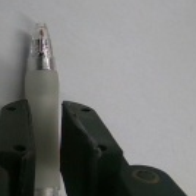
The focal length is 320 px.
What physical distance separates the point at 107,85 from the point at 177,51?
5.7cm

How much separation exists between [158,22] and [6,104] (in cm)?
9.9

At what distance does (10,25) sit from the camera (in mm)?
109

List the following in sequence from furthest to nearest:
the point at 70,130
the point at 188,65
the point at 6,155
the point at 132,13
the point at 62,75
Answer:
1. the point at 188,65
2. the point at 132,13
3. the point at 62,75
4. the point at 70,130
5. the point at 6,155

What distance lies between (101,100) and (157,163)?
50 millimetres

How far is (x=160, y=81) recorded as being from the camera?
0.560 ft

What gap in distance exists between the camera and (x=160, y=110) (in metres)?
0.170

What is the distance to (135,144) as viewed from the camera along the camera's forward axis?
0.510 feet

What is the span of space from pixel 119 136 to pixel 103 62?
3.4 centimetres

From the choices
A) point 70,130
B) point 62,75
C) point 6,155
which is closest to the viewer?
point 6,155

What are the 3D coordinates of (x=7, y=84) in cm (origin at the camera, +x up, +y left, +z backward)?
(0.5, 2.9, -10.1)

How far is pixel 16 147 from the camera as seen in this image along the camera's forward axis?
7.7cm

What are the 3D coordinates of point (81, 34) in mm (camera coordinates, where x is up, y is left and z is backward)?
(26, 7, -133)

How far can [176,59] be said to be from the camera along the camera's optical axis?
0.593ft

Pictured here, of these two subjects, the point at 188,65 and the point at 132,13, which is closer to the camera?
the point at 132,13

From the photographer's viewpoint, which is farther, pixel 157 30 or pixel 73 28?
pixel 157 30

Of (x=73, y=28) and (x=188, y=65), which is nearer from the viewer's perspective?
(x=73, y=28)

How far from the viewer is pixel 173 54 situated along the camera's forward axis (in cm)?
17.9

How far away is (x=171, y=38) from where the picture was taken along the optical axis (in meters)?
0.178

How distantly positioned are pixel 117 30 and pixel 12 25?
5.4 cm

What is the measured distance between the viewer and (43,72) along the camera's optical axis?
0.319 feet

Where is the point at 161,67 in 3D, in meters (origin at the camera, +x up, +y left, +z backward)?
(0.015, -0.030, -0.172)
